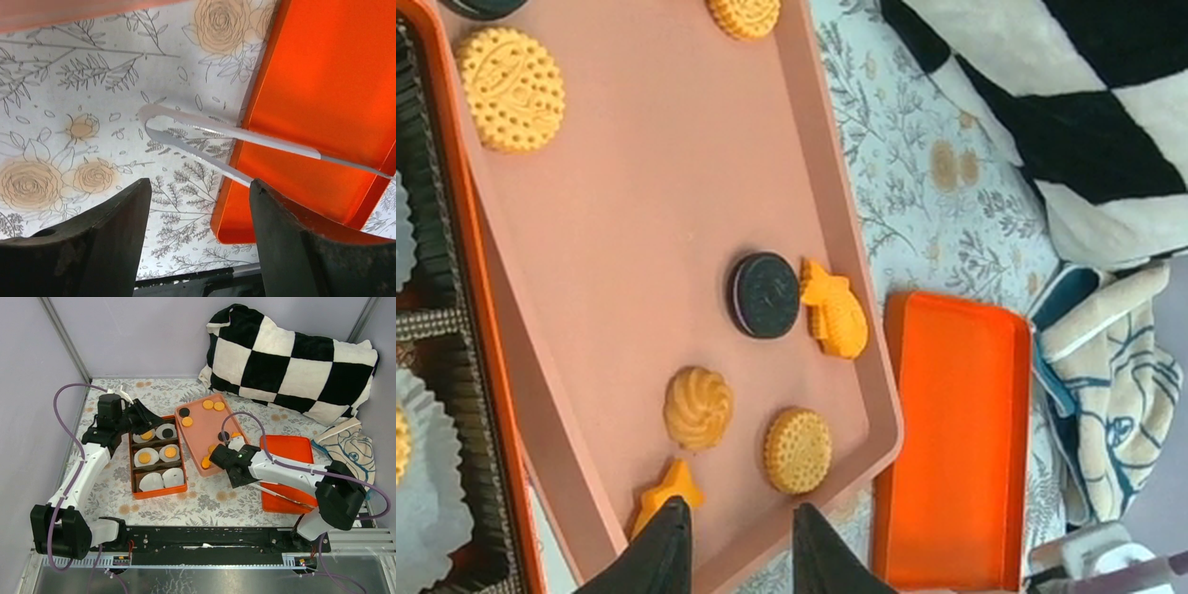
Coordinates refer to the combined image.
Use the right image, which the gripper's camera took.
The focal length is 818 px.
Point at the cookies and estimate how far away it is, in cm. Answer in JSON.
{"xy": [512, 85], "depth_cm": 31.8}
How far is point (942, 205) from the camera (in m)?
0.62
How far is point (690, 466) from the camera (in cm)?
41.5
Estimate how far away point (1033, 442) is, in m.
0.75
